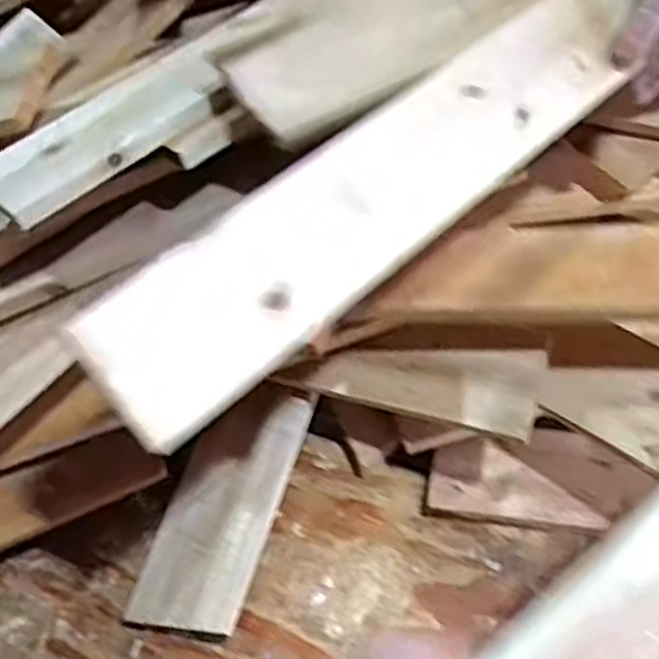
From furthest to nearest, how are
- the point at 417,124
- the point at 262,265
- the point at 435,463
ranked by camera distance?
1. the point at 435,463
2. the point at 417,124
3. the point at 262,265

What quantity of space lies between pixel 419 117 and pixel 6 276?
308 mm

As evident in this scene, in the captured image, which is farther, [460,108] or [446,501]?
[446,501]

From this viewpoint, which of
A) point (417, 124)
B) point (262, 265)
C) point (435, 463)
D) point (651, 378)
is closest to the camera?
point (262, 265)

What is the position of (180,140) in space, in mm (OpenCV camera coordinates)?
(-97, -123, 531)

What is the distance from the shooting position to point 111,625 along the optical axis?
0.61 meters

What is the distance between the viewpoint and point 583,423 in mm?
556

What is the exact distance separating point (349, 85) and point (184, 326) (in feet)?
0.65

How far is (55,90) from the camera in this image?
2.064ft

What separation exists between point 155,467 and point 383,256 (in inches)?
10.01

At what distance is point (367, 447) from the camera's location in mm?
641

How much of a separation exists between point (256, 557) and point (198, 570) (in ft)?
0.14

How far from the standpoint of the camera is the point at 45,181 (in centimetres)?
51.3

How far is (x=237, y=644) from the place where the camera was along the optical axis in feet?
1.94

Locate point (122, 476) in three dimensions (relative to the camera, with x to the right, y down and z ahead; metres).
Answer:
(-0.152, 0.108, 0.605)

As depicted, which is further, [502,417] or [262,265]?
[502,417]

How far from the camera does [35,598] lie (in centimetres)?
62.6

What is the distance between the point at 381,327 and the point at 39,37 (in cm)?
36.3

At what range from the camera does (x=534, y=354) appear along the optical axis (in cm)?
56.3

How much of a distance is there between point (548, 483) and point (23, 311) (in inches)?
15.57

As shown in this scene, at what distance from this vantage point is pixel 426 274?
1.888ft

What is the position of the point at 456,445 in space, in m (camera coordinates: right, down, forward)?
(0.099, 0.090, 0.639)

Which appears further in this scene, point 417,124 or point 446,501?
point 446,501
